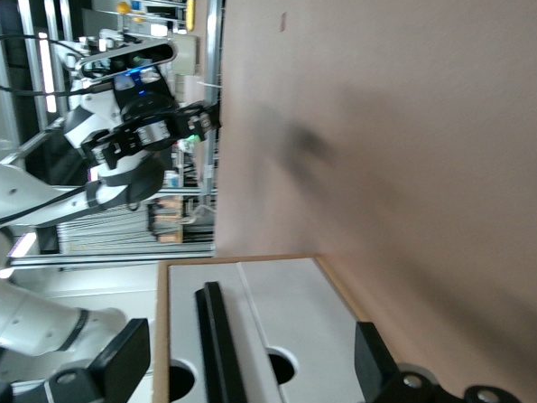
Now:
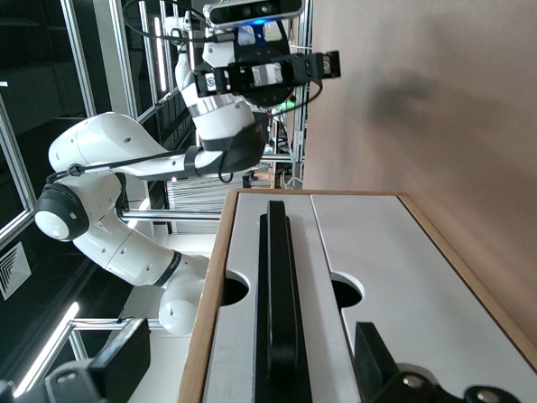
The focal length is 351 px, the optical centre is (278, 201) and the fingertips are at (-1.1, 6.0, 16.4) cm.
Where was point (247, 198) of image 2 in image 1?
[179, 271]
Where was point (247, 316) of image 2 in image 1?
out of view
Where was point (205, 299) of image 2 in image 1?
[156, 396]
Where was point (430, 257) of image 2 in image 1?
[346, 322]
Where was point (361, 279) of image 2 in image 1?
[293, 351]
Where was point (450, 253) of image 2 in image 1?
[362, 316]
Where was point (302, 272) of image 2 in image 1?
[242, 351]
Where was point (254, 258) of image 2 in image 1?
[196, 342]
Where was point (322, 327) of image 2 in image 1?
out of view
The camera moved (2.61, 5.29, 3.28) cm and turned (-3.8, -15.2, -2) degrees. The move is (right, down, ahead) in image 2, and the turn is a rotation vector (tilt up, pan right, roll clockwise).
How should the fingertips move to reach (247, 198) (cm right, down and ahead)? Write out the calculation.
Match in image 1: (179, 271)
Lens distortion: small
Corrected for the turn = (179, 271) rotated by (3.8, 15.2, 2) degrees = (273, 243)
Parallax in y = 243 - 198 = 45 px
Pixels from centre = 243 - 201 = 42 px
Depth = (focal length · move down - pixels from centre · move ahead) / parallax = (351 · 5.29 - 42 · 3.28) / 45 = (1856.79 - 137.76) / 45 = 1719.03 / 45 = 38.2 cm
Right of the camera = (x - centre x) · depth / focal length = (247 - 278) · 38.2 / 351 = -3.4 cm
Down from the camera = (y - centre y) · depth / focal length = (198 - 201) · 38.2 / 351 = -0.3 cm
From the fingertips = (right, down, depth) - fingertips = (-3.4, -0.3, 38.2) - (-1.1, 6.0, 16.4) = (-2.3, -6.3, 21.8) cm
Would the fingertips close on that exact spot? no
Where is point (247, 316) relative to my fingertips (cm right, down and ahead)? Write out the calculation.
Match in image 1: out of view, so can't triangulate
Depth by eye ≈ 22.1 cm
Right of the camera = (x - centre x) · depth / focal length = (247 - 278) · 22.1 / 351 = -2.0 cm
Down from the camera = (y - centre y) · depth / focal length = (316 - 201) · 22.1 / 351 = 7.2 cm
From the fingertips = (right, down, depth) - fingertips = (-2.0, 7.2, 22.1) - (-1.1, 6.0, 16.4) = (-0.9, 1.2, 5.7) cm
Would the fingertips close on that exact spot? no
